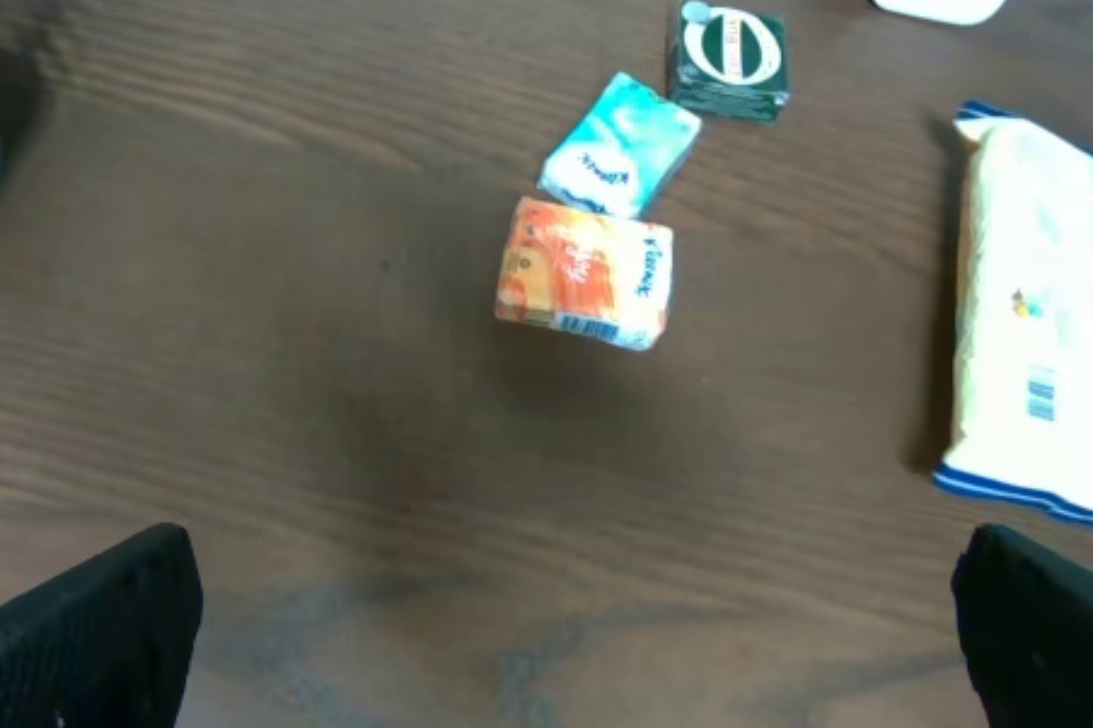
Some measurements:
Is the light-blue packet too wide for a parallel gripper with a 2 cm stroke? Return JSON.
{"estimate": true}
which way does the small barcode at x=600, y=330 move in the image to get to the light-blue packet, up or down? Return JSON.
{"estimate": "up"}
